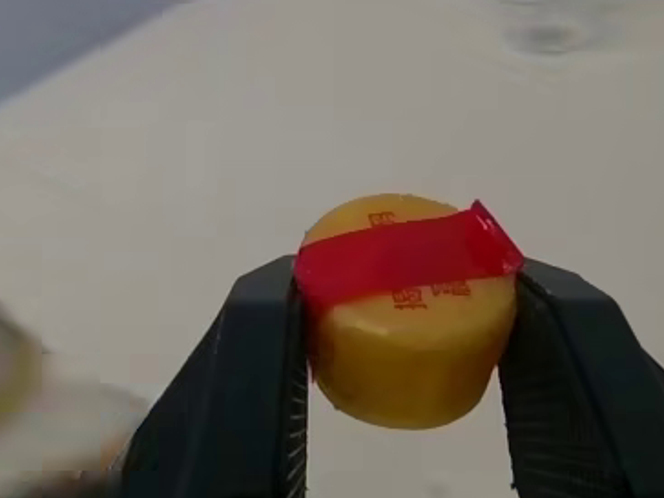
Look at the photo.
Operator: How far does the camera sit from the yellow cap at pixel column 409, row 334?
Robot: Approximately 3.1 in.
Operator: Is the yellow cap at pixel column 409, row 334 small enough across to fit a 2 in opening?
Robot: yep
